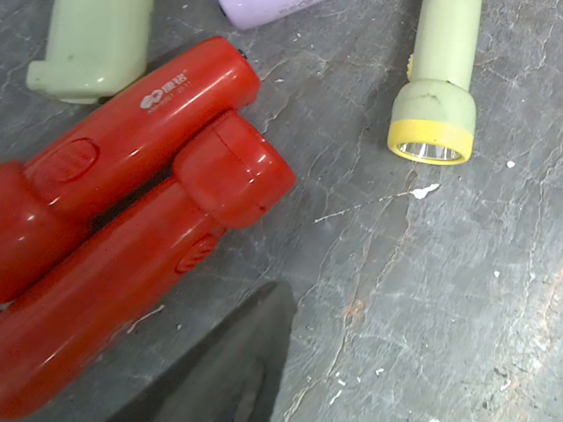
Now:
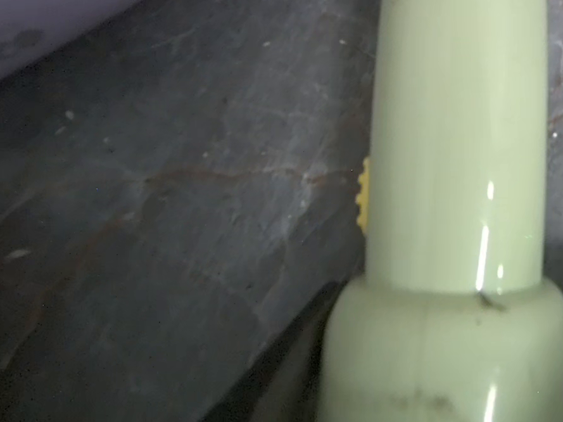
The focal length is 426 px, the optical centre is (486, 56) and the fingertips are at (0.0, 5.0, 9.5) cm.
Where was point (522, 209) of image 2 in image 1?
[468, 69]
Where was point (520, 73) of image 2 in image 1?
[471, 29]
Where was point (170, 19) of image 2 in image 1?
[336, 5]
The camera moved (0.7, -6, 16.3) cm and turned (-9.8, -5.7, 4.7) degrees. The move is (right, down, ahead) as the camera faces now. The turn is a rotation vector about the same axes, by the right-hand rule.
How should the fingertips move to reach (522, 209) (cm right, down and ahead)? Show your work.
In image 1: (468, 69)
Lens distortion: small
With the camera's turn undone = (468, 69) rotated by (9.8, 5.7, -4.7) degrees = (509, -5)
Parallax in y = -5 - 209 = -214 px
Pixels from centre = -5 - 56 = -61 px
Depth = (focal length * move down - pixels from centre * move ahead) / parallax = (426 * (-6) - (-61) * 16.3) / (-214) = (-2556 - (-994.3)) / (-214) = -1561.7 / (-214) = 7.3 cm
Right of the camera = (x - centre x) * depth / focal length = (522 - 486) * 7.3 / 426 = 0.6 cm
Down from the camera = (y - centre y) * depth / focal length = (209 - 56) * 7.3 / 426 = 2.6 cm
Offset = (right, down, depth) - fingertips = (0.6, 2.6, 7.3) - (0.0, 5.0, 9.5) = (0.6, -2.4, -2.2) cm
Between the fingers? no
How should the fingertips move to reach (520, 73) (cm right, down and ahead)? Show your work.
In image 1: (471, 29)
Lens distortion: small
With the camera's turn undone = (471, 29) rotated by (9.8, 5.7, -4.7) degrees = (508, -46)
Parallax in y = -46 - 73 = -119 px
Pixels from centre = -46 - 56 = -102 px
Depth = (focal length * move down - pixels from centre * move ahead) / parallax = (426 * (-6) - (-102) * 16.3) / (-119) = (-2556 - (-1662.6)) / (-119) = -893.4 / (-119) = 7.5 cm
Right of the camera = (x - centre x) * depth / focal length = (520 - 486) * 7.5 / 426 = 0.6 cm
Down from the camera = (y - centre y) * depth / focal length = (73 - 56) * 7.5 / 426 = 0.3 cm
Offset = (right, down, depth) - fingertips = (0.6, 0.3, 7.5) - (0.0, 5.0, 9.5) = (0.6, -4.7, -2.0) cm
Between the fingers? no
